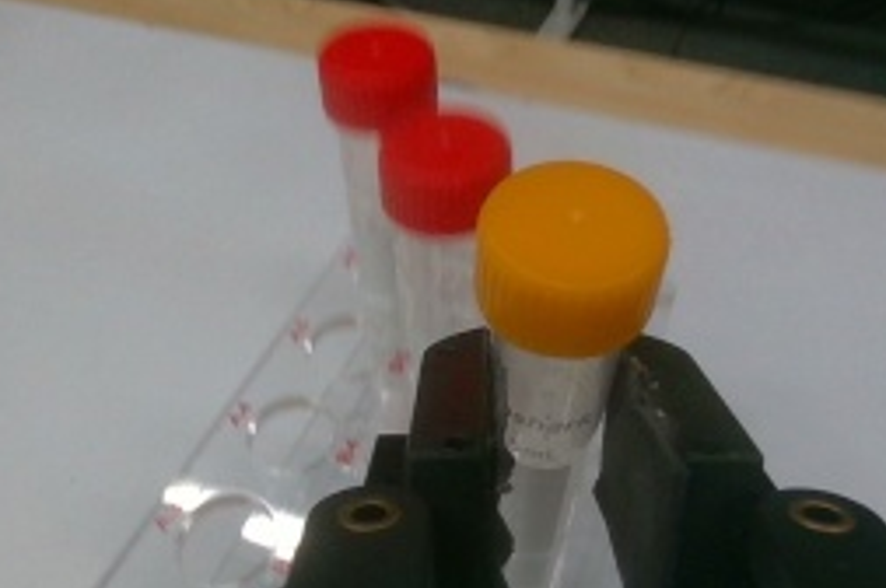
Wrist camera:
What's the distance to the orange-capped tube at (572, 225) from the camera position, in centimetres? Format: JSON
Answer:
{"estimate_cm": 6.8}
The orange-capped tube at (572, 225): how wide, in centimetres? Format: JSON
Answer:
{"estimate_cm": 1.5}
